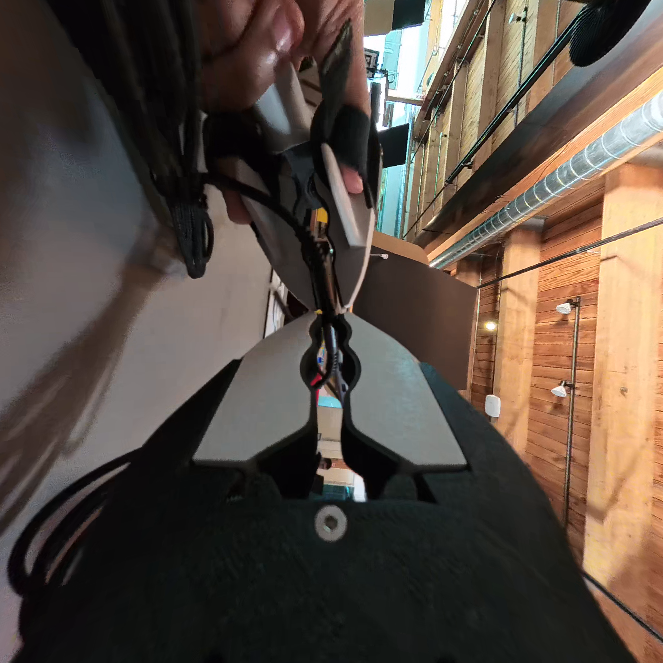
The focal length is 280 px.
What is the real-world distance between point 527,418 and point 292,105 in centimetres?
414.6

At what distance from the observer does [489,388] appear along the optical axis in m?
4.162

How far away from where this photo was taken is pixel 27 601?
0.102m

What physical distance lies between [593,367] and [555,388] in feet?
1.189

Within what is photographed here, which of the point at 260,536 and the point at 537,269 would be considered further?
the point at 537,269

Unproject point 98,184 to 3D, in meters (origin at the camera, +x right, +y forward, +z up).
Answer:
(-0.097, 0.117, 0.062)

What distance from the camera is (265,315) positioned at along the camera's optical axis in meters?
0.508

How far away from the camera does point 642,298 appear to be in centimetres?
216.9

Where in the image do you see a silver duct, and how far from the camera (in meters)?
(538, 201), 2.564 meters

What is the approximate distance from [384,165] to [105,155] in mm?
2203

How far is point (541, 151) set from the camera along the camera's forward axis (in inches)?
105.52

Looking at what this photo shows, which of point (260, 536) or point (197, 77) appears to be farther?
point (197, 77)

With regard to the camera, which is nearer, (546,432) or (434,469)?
(434,469)

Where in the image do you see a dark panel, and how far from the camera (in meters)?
[412,315], 0.608 meters

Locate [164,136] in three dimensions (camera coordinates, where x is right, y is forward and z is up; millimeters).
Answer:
(-62, 104, 73)

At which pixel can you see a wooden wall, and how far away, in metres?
(559, 358), 3.024 metres

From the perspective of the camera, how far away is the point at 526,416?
10.936 feet

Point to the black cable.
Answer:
[323, 283]

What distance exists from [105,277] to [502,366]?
3946mm

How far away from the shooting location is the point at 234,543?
1.87 inches

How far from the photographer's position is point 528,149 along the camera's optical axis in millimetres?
2683
